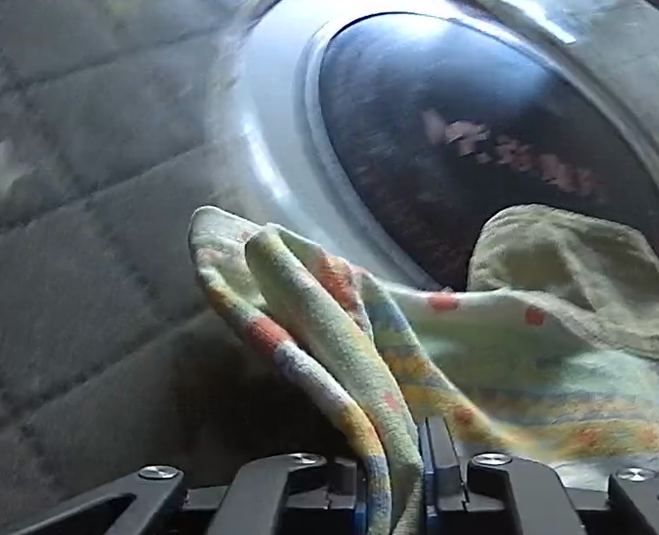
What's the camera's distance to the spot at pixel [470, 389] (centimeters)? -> The depth is 19.7 cm.
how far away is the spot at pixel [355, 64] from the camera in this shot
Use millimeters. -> Roughly 322 mm.
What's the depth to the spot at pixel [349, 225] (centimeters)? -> Depth: 25.7 cm.
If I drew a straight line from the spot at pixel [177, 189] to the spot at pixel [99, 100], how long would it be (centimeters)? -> approx 5.1 cm
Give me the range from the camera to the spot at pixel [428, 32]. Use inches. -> Maybe 14.6 in.
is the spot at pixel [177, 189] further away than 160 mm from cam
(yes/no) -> Yes
